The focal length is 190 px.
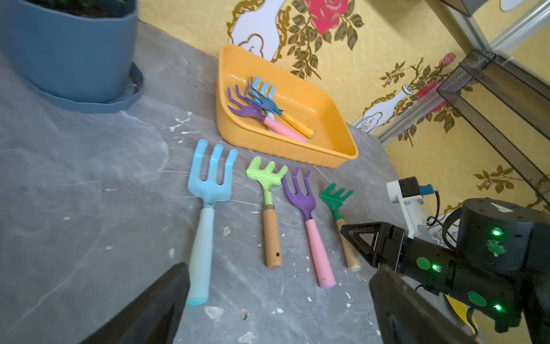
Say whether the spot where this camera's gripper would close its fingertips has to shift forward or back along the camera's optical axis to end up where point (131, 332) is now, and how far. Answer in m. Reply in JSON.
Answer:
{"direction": "back", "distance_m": 0.034}

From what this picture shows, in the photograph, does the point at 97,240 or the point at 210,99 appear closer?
the point at 97,240

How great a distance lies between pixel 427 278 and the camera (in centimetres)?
23.7

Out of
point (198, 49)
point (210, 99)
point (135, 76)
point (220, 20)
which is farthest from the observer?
point (198, 49)

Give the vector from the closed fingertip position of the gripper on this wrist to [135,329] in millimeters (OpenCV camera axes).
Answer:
(-47, 0, -32)

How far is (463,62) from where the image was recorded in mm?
623

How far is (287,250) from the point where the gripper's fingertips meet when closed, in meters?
0.229

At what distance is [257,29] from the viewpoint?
500 millimetres

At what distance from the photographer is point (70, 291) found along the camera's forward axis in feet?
0.569

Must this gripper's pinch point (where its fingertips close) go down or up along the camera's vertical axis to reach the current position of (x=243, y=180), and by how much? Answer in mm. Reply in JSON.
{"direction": "up", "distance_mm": 27}

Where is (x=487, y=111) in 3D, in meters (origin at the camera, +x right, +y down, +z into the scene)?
(0.665, -0.163, 0.601)

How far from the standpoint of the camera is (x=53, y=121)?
23.6 cm

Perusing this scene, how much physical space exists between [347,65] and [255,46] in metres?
0.293

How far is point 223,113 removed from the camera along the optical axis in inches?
12.51

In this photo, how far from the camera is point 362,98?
2.350ft

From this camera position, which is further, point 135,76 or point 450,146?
point 450,146

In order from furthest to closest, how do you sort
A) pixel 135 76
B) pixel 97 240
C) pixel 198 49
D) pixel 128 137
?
1. pixel 198 49
2. pixel 135 76
3. pixel 128 137
4. pixel 97 240

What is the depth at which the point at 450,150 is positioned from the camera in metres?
0.666

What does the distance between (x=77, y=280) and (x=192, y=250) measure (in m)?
0.101

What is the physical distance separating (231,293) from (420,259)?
243 mm

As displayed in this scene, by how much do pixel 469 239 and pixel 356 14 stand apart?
538 mm

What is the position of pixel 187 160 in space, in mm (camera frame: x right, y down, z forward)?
(-140, -10, 304)

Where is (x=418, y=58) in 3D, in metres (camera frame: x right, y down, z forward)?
(0.458, -0.328, 0.620)

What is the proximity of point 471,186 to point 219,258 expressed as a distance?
0.774m

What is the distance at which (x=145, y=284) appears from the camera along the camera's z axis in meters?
0.202

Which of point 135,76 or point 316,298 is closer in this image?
point 316,298

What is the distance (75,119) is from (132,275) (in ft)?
0.673
